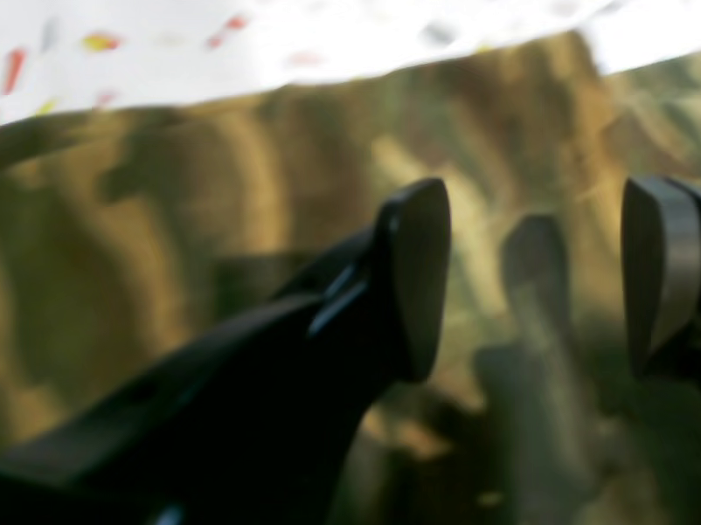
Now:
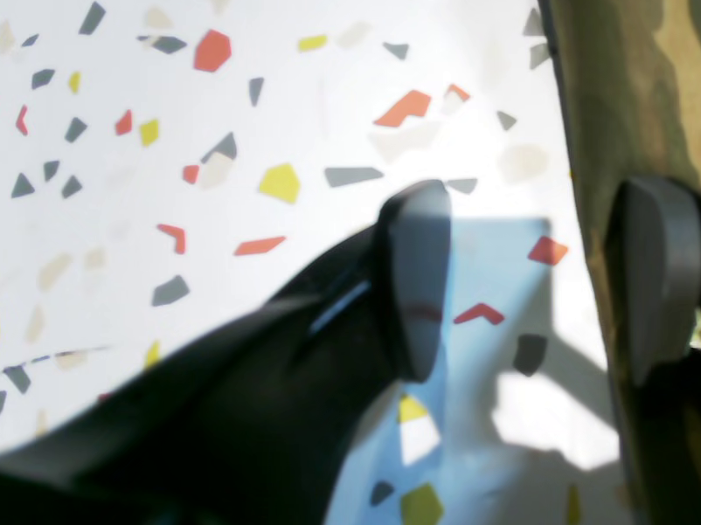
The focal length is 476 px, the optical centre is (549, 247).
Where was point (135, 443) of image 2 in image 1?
on the gripper
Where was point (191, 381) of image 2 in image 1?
on the gripper
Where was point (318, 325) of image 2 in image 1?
on the gripper
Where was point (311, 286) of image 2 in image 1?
on the gripper
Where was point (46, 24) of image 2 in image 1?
out of view
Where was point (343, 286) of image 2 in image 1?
on the gripper
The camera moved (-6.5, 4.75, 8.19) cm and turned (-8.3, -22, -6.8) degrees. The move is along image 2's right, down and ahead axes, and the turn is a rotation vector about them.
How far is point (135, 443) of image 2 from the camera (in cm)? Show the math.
Match in image 1: it moves with the camera, so can't triangulate
Depth ≈ 4.8 cm
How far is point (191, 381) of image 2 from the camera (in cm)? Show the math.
Match in image 1: it moves with the camera, so can't triangulate
Depth ≈ 5.7 cm
